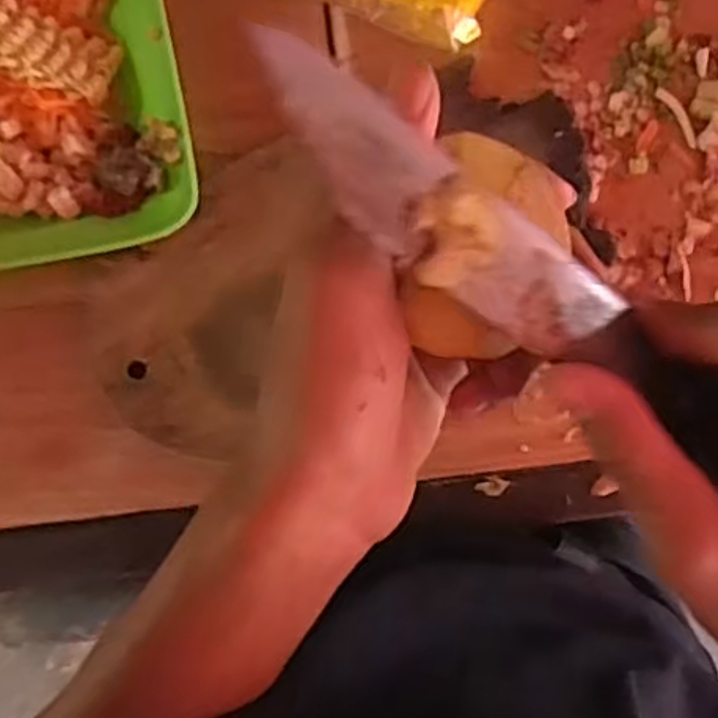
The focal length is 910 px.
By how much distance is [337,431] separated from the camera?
0.804 ft

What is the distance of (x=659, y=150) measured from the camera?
0.57 meters

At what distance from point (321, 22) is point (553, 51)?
14.5 centimetres

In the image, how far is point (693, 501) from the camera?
0.23 meters

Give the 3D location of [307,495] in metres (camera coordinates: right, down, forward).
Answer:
(-0.013, 0.038, 0.249)

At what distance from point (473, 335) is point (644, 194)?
1.172 feet

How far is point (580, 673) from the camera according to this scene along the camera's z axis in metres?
0.36

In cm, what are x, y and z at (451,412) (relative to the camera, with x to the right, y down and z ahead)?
(5.7, 3.3, 54.1)

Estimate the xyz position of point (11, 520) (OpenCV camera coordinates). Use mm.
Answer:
(-195, 97, 565)

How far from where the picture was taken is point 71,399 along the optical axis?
0.56 m

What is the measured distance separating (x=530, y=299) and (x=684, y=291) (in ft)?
1.18

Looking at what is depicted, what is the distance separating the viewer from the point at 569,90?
1.905 feet

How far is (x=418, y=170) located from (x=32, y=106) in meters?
0.41

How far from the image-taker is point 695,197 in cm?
56.2

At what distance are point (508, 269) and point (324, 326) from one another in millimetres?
50

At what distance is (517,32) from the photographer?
23.17 inches

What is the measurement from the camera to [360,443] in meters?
0.25
